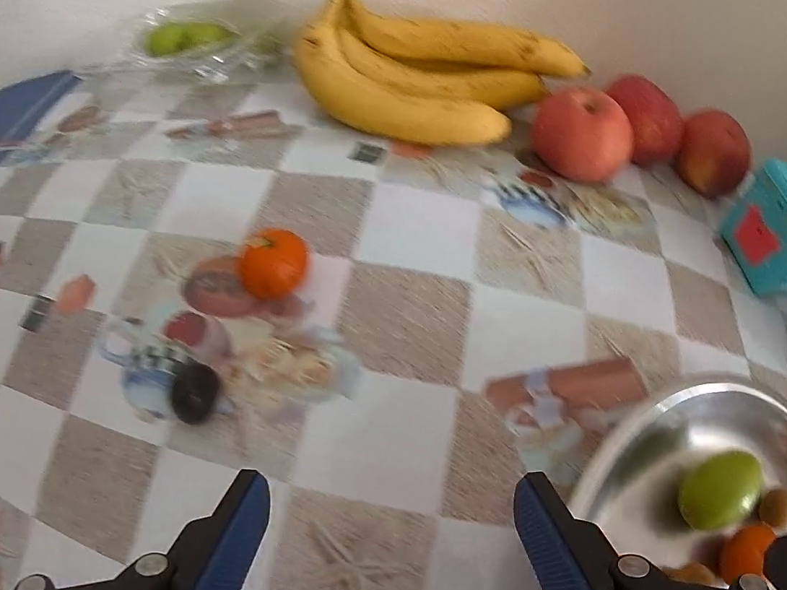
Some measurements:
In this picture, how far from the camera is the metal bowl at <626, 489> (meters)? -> 0.184m from the camera.
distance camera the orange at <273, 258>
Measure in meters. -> It's roughly 0.201m from the lens.
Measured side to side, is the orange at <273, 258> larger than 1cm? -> Yes.
